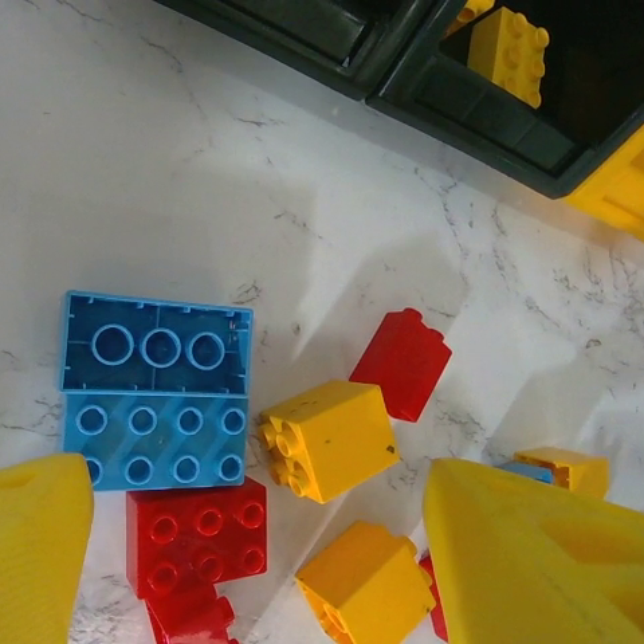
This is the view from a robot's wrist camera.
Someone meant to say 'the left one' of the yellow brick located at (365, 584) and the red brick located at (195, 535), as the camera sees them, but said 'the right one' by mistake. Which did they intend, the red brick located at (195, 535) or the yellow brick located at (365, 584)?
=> the red brick
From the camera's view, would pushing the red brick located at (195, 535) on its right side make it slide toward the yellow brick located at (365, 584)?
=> no
